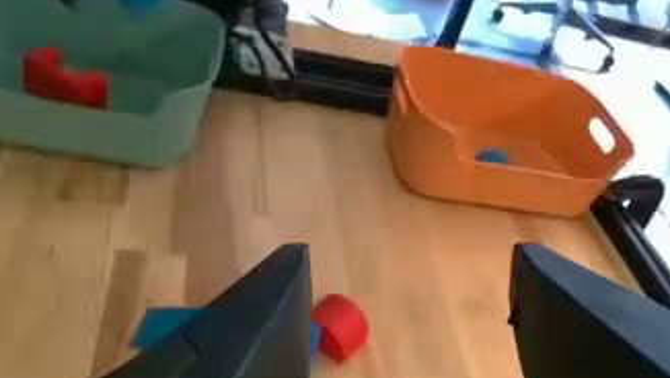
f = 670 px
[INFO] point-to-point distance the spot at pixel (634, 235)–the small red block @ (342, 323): 31.1 centimetres
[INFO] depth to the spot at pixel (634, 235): 57.3 centimetres
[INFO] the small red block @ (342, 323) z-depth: 39.9 centimetres
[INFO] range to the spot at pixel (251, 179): 51.6 centimetres
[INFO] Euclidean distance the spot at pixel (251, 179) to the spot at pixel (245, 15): 20.3 centimetres
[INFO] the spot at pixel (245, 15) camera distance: 63.9 centimetres
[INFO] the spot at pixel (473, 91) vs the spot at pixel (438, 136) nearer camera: the spot at pixel (438, 136)
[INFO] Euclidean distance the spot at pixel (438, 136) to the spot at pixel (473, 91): 14.1 centimetres
